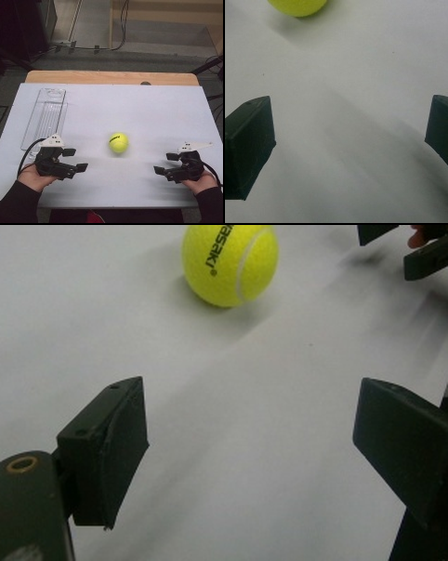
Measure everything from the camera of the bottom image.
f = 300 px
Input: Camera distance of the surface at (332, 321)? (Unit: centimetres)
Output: 26.4 cm.
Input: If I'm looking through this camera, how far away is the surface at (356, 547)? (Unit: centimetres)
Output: 17.2 cm.
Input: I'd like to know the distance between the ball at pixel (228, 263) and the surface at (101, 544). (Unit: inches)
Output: 6.5 in.
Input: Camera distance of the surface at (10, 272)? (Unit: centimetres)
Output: 19.1 cm.
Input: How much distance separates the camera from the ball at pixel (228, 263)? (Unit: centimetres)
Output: 18.2 cm.
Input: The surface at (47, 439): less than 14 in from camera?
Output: Yes.
